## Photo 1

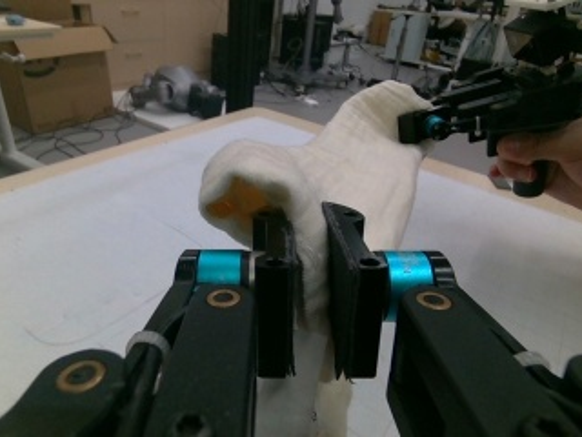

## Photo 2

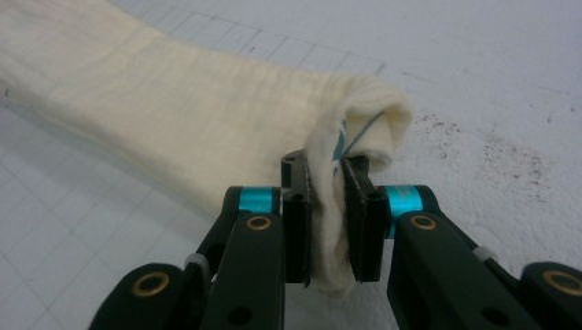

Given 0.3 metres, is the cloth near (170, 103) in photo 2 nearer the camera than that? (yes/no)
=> Yes
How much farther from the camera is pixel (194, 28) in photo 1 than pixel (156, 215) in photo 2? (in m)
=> 2.99 metres
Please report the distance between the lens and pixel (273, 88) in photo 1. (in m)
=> 3.47 metres
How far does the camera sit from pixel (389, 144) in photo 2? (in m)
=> 0.10 metres
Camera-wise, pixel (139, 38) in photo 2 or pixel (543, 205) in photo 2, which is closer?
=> Pixel (543, 205) in photo 2
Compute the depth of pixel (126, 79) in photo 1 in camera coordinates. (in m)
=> 2.77 metres
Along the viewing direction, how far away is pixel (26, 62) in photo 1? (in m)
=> 1.91 metres
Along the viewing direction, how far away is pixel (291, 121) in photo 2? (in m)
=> 0.12 metres
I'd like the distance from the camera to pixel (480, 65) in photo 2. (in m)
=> 0.13 metres
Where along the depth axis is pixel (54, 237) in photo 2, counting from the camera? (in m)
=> 0.13 metres
